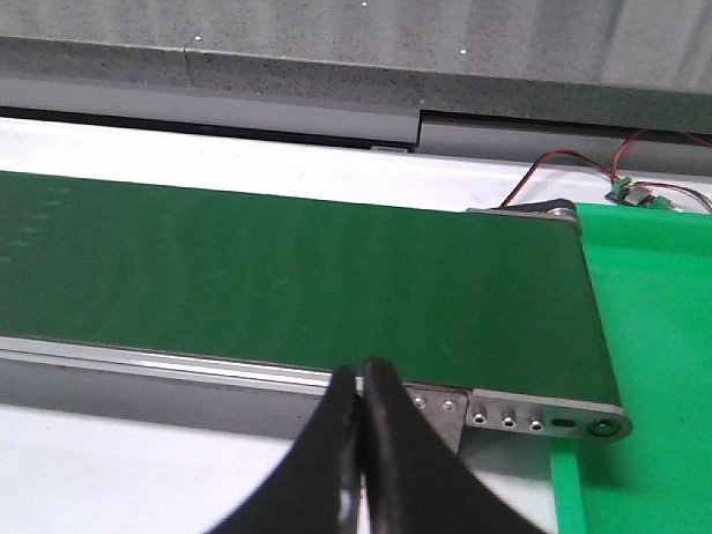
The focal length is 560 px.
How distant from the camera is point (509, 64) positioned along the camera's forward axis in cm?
47.6

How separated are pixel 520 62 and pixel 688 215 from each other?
0.18 meters

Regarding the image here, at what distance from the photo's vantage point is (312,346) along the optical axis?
0.996 ft

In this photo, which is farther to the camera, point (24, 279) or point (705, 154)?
point (705, 154)

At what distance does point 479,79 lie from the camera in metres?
0.47

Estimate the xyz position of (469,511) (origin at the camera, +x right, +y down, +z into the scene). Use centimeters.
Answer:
(1.3, 2.8, 6.6)

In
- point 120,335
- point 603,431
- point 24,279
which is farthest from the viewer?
point 24,279

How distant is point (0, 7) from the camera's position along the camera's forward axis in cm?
56.2

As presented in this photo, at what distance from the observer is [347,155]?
0.53m

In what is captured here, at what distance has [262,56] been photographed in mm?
485

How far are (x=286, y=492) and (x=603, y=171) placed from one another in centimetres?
50.2

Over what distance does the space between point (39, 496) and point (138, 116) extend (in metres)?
0.37

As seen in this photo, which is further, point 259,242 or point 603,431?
point 259,242

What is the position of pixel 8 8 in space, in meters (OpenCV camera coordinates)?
(-0.342, -0.254, 0.560)

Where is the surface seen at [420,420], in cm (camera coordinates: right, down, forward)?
(1.0, 2.4, 9.0)

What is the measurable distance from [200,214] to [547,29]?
14.67 inches

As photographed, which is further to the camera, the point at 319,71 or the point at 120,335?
the point at 319,71

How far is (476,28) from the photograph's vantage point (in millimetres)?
530

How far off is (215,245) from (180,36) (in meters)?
0.26

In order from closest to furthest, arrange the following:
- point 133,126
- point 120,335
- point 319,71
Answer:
point 120,335 → point 319,71 → point 133,126

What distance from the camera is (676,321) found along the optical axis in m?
0.39

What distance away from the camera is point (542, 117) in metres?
0.48

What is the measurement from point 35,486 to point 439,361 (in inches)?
9.06
